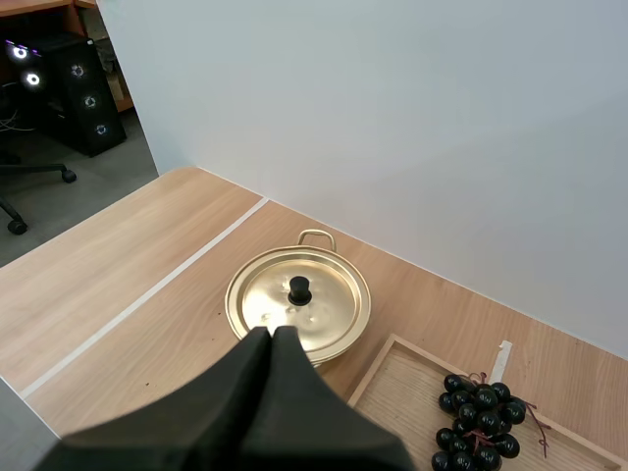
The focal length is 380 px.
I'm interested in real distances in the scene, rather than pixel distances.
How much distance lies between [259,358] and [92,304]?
52.9 cm

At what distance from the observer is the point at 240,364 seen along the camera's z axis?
0.086m

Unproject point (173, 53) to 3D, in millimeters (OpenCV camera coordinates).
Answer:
(-238, -305, 619)

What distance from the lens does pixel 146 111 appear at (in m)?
0.765

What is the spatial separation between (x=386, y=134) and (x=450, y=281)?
0.241 metres

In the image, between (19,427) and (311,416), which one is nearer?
(311,416)

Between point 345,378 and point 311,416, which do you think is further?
point 345,378

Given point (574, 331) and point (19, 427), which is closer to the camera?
point (574, 331)

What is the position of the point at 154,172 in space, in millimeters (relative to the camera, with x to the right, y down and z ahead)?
(-817, -334, 1886)

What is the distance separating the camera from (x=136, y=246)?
0.609 m

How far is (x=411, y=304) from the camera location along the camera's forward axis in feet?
1.760

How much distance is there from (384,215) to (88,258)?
0.462 meters

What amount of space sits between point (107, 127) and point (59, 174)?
0.346m

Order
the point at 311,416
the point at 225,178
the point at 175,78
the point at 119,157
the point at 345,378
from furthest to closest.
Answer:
the point at 119,157, the point at 225,178, the point at 175,78, the point at 345,378, the point at 311,416

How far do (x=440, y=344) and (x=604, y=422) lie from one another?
0.190 m

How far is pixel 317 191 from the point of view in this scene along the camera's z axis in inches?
24.53

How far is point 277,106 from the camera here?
1.847 feet

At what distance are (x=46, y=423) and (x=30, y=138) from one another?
227.6cm

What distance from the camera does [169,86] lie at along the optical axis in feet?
2.222

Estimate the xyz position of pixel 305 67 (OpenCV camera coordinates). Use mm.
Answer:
(-17, -224, 494)

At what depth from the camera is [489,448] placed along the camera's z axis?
0.341 metres

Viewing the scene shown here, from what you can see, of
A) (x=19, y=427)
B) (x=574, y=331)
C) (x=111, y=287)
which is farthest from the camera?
(x=19, y=427)

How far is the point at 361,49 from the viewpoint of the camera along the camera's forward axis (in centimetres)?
43.7
